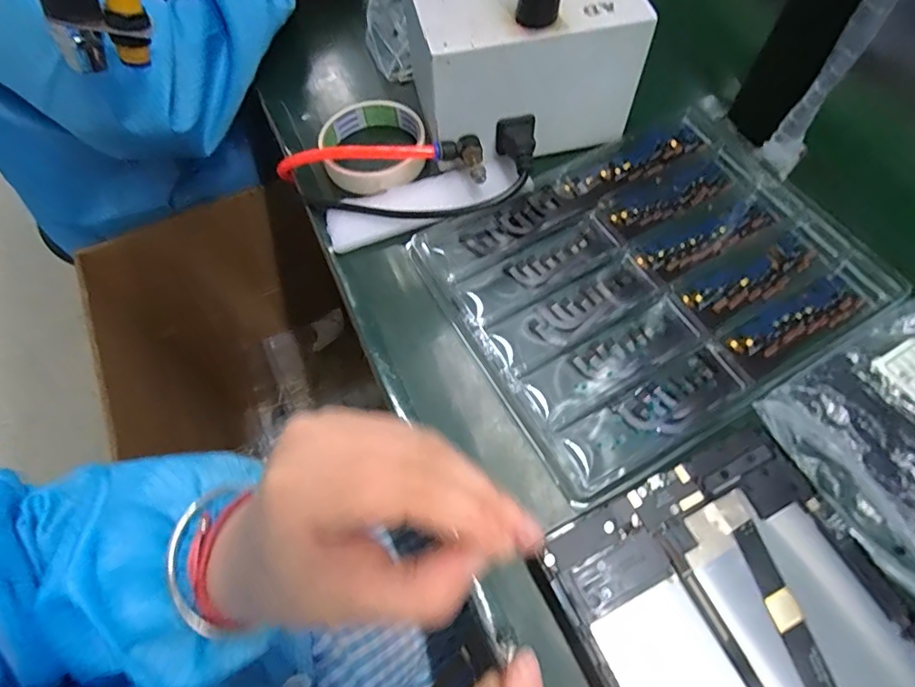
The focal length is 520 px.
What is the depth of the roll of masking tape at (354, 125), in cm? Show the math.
Edge pixels: (317, 141), (426, 141)
Real size ≈ 9.0 cm
Apparent size = 426 - 317 = 109 px
Depth = focal length · real size / apparent size = 520 · 9.0 / 109 = 42.9 cm
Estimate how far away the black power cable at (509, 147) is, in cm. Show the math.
Edge pixels: (311, 208), (533, 117)
Real size ≈ 17.9 cm
Apparent size = √((533 - 311)² + (208 - 117)²) = 240 px
Depth = focal length · real size / apparent size = 520 · 17.9 / 240 = 38.8 cm
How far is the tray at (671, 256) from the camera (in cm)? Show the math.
Edge pixels: (523, 432), (841, 226)
Real size ≈ 27.0 cm
Apparent size = √((841 - 523)² + (432 - 226)²) = 379 px
Depth = focal length · real size / apparent size = 520 · 27.0 / 379 = 37.0 cm
